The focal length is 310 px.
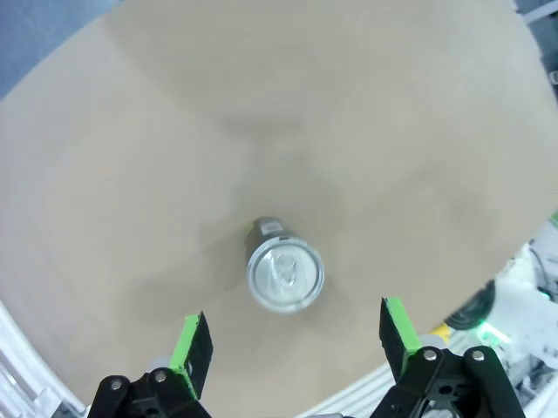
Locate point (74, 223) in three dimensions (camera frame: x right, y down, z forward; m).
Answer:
(-0.248, -0.001, 0.314)

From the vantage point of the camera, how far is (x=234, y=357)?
14.49 inches

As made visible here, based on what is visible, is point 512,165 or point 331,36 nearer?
point 331,36

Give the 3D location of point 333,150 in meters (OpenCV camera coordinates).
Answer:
(0.054, -0.085, 0.348)

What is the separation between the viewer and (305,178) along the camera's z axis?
34.9cm

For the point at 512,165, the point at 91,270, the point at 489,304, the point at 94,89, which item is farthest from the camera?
the point at 489,304

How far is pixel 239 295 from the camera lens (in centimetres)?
35.7

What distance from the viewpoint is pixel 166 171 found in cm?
32.4

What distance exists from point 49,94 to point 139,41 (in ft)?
0.43

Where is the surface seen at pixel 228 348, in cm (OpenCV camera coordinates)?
(-7.0, 15.4, 36.5)

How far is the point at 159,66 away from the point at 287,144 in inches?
6.78

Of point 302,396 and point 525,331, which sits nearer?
point 302,396

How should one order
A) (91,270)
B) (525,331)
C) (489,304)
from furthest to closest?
1. (489,304)
2. (525,331)
3. (91,270)

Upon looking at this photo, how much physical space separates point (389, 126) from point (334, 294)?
0.706ft

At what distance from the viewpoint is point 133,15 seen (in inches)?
11.33

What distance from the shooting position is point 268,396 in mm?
385

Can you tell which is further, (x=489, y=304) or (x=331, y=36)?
(x=489, y=304)

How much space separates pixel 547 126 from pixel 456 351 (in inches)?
19.73

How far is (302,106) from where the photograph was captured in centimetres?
33.6

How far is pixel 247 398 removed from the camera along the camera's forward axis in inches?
14.97

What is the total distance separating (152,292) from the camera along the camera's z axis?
0.34 m

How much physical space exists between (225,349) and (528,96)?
1.986 feet

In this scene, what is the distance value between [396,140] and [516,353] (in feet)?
1.75
